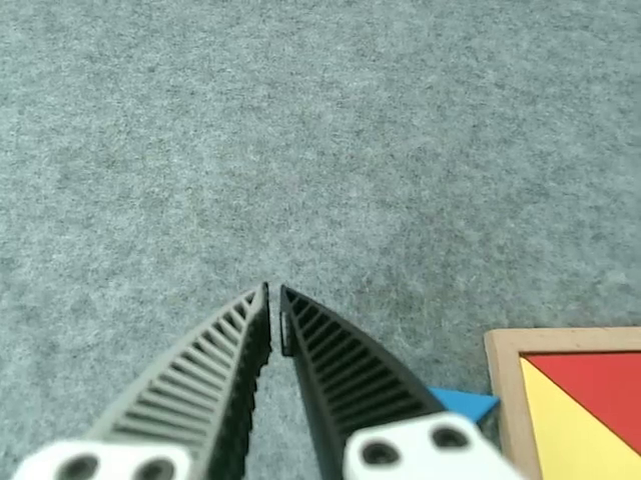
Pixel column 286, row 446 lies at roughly 18.0 cm from the camera.
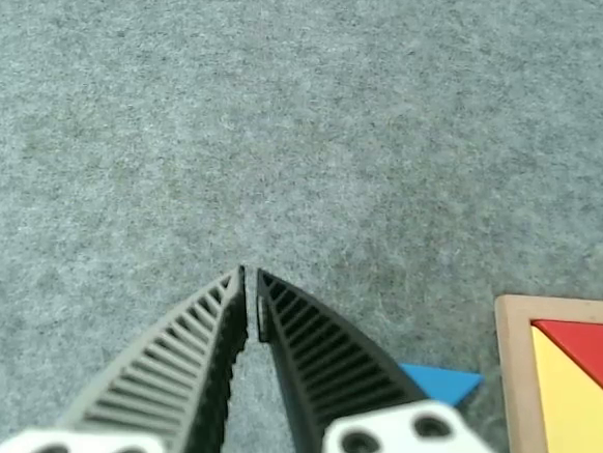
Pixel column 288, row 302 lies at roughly 11.8 cm from the camera.
